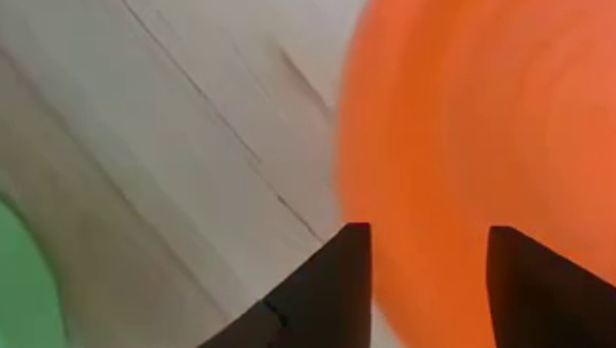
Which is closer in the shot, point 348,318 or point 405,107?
point 348,318

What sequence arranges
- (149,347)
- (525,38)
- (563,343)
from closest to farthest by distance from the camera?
(563,343), (525,38), (149,347)

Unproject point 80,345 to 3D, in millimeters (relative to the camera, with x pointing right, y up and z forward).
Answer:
(-57, -43, 165)

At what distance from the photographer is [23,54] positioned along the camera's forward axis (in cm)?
15.7

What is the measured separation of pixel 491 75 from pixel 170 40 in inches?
3.12

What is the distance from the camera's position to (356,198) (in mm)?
144

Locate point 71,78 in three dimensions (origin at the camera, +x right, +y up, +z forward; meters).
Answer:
(-0.058, 0.024, 0.157)

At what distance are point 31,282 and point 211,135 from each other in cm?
5.3

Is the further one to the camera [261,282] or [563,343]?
[261,282]

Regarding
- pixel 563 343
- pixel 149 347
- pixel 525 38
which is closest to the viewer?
pixel 563 343

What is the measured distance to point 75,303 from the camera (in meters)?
0.164

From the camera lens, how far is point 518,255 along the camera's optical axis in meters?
0.089

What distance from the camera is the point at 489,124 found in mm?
148

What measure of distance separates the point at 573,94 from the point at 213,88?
8.9 centimetres

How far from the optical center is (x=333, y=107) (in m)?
0.152

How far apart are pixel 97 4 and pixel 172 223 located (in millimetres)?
57

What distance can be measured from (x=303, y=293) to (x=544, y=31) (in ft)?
0.327

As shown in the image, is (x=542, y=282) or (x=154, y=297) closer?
(x=542, y=282)

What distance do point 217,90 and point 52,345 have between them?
0.235 feet

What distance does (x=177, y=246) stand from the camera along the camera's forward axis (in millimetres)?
160

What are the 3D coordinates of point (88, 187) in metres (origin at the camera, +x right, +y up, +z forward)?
(-0.054, -0.003, 0.160)

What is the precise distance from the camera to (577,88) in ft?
0.470

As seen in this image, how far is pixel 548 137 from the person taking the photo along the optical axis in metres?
0.146
